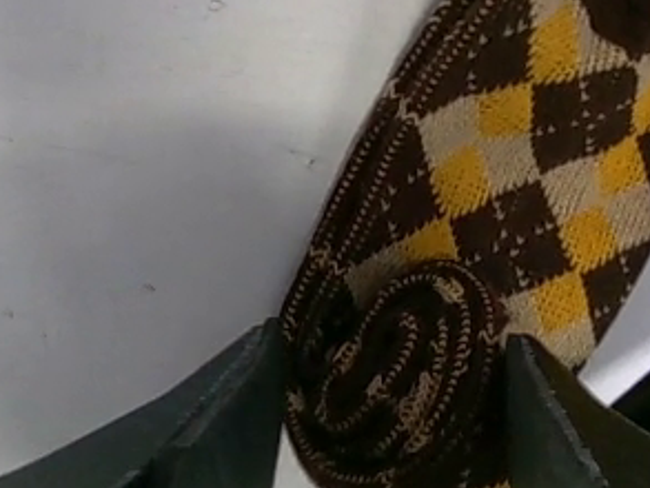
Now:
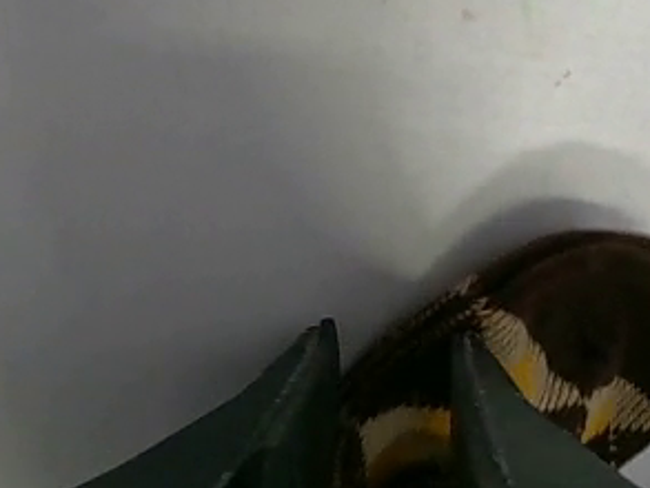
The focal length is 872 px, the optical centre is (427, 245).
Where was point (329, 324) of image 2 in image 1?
on the gripper
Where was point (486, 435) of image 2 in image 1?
on the gripper
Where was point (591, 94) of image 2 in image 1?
out of view
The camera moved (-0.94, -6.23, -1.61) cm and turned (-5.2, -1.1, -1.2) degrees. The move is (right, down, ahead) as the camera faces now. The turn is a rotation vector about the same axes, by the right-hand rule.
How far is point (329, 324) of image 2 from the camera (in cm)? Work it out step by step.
Match in image 1: it moves with the camera, so can't triangulate
Depth by eye ≈ 14.7 cm
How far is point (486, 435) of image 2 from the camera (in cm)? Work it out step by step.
Match in image 1: it moves with the camera, so can't triangulate
Depth by eye ≈ 9.7 cm
